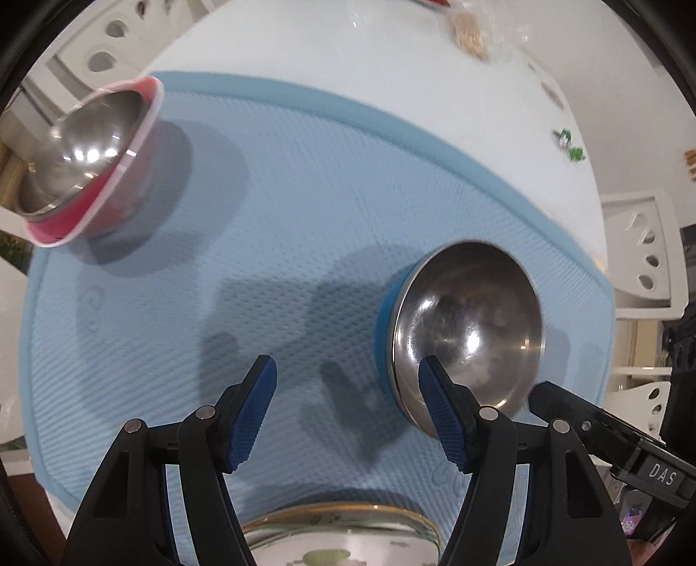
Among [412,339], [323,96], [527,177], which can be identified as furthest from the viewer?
[527,177]

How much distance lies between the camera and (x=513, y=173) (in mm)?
244

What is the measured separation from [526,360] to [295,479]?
0.180 meters

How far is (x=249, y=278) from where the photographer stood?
6.56 inches

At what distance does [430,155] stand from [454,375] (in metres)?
0.180

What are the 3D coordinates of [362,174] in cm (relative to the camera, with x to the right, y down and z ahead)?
(1.3, -8.8, 19.0)

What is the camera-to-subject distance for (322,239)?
0.179 meters

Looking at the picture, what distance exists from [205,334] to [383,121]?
221 millimetres

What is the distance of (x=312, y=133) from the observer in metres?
0.185

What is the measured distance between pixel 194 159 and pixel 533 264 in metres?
0.322

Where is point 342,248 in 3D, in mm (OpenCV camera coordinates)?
(-2, -29, 181)

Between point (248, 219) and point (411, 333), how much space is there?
12.9 cm

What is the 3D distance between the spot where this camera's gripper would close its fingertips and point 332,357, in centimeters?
4.5

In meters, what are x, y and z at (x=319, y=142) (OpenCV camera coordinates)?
(-0.020, -0.116, 0.185)

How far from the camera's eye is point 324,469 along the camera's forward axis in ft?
0.535

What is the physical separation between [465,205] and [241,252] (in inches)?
7.29

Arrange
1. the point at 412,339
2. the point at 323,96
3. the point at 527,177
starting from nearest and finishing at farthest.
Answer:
the point at 412,339
the point at 323,96
the point at 527,177

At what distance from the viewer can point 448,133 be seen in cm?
22.7

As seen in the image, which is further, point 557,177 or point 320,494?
point 557,177

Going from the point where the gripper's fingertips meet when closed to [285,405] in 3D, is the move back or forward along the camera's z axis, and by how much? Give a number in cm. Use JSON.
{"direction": "forward", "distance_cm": 3.3}

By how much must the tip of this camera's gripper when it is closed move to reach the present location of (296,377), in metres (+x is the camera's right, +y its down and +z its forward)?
(-0.032, 0.022, 0.036)

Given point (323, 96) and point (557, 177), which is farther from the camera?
point (557, 177)

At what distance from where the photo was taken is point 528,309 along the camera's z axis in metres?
0.144

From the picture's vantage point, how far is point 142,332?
14.6cm

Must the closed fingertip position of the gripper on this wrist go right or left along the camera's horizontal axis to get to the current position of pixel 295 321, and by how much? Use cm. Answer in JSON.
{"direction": "left", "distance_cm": 3.2}

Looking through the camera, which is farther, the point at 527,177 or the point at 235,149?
the point at 527,177

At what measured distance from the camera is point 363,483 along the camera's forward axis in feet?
0.549
